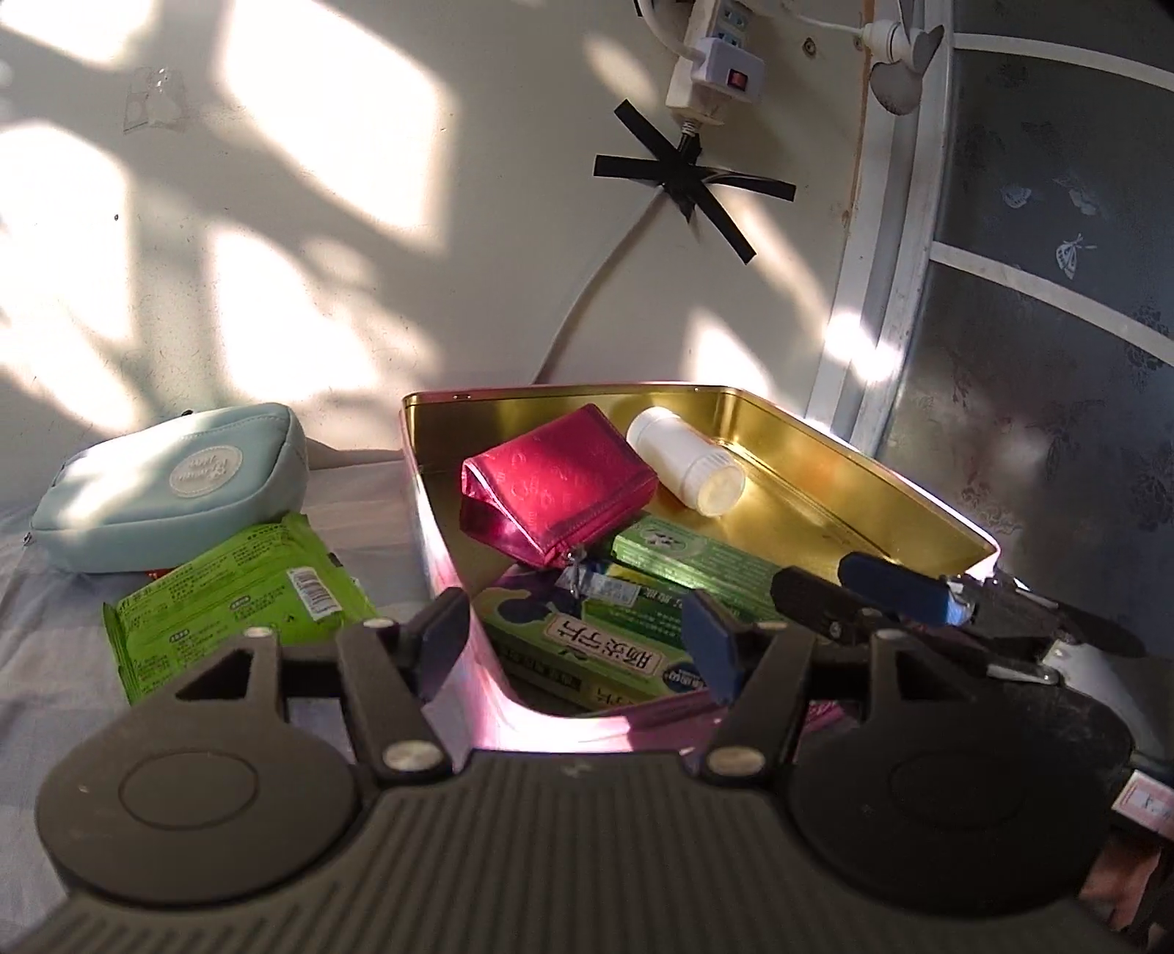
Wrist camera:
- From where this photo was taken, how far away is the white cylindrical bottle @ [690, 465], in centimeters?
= 39.0
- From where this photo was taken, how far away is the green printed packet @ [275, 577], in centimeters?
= 21.8
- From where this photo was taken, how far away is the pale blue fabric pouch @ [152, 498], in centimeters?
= 24.3
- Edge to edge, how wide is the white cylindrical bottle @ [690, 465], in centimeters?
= 4.7
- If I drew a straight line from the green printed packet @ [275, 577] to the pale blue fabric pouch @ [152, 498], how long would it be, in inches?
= 4.4
